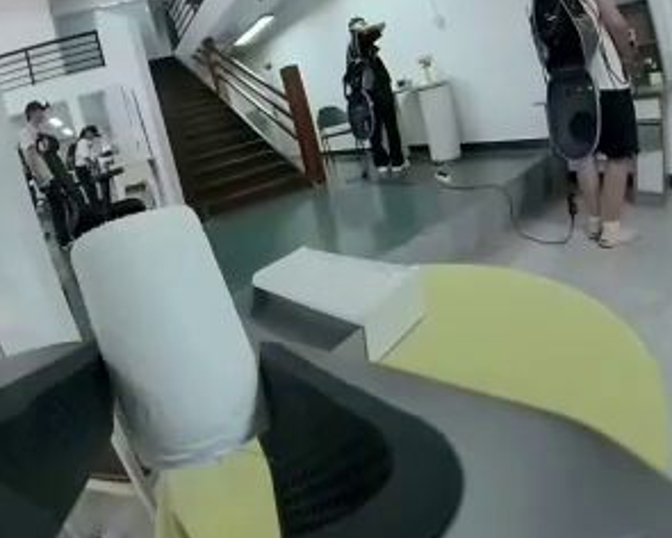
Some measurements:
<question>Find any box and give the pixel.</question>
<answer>(331, 290)</answer>
